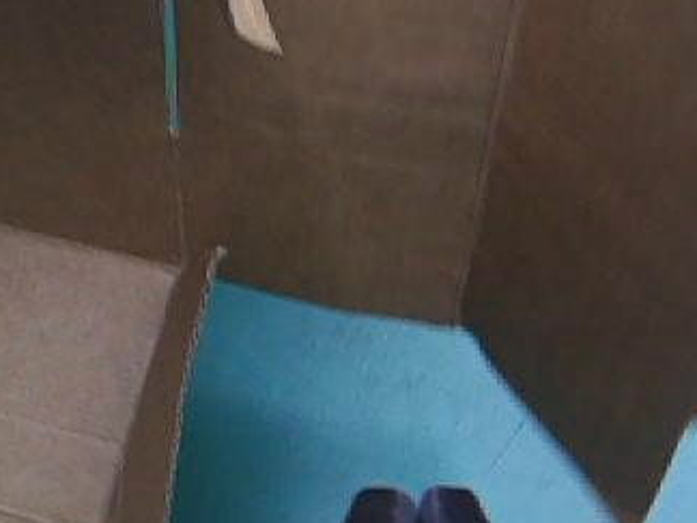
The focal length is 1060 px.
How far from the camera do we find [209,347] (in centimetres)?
43.4

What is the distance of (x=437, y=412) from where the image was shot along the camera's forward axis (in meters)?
0.414

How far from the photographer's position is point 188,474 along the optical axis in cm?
39.9

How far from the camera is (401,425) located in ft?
1.346

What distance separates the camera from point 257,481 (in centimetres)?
39.6

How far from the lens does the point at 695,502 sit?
0.387m
